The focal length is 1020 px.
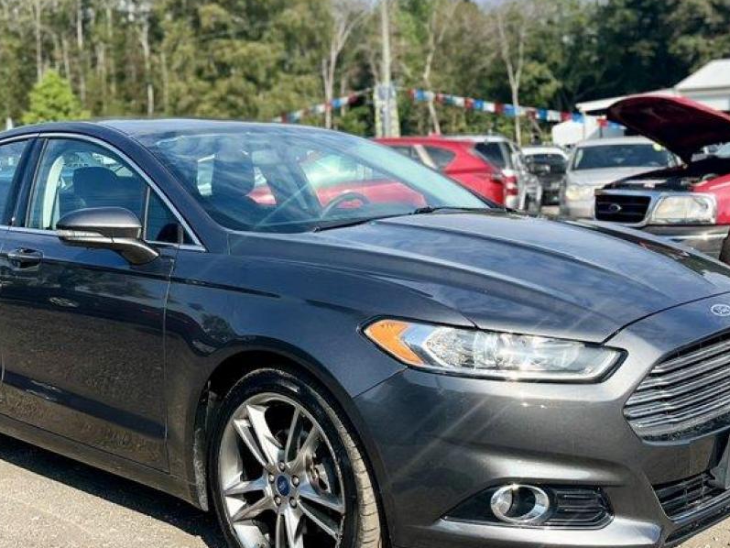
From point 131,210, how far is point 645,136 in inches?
260

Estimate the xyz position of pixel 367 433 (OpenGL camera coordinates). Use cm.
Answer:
(1, -47, -306)

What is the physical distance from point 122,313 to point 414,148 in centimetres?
1163

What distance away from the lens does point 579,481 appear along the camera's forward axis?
298cm

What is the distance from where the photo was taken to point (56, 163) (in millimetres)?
4445

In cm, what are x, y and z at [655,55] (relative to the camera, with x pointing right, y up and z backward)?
(1827, 1375, -6393)

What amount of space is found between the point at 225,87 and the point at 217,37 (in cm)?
315

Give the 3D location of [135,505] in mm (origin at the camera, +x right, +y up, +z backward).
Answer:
(-962, -961, -4349)

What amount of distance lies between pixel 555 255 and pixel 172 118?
2184 mm

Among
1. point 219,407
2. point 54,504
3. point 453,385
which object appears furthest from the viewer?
point 54,504

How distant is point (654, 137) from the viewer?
9.41m

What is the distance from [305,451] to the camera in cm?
329

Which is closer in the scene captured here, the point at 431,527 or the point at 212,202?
the point at 431,527

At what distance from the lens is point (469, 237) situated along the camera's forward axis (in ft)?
12.2

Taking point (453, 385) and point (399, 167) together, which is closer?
point (453, 385)

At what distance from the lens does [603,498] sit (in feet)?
9.88

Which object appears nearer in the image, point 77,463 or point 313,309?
point 313,309

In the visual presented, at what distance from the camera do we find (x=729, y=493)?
327 cm

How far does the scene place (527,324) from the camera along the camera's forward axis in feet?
9.85

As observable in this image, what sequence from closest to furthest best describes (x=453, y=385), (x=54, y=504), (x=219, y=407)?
(x=453, y=385)
(x=219, y=407)
(x=54, y=504)

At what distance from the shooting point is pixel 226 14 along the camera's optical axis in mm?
58026

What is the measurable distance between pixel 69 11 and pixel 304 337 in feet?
227

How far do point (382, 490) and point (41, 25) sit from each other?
68704mm
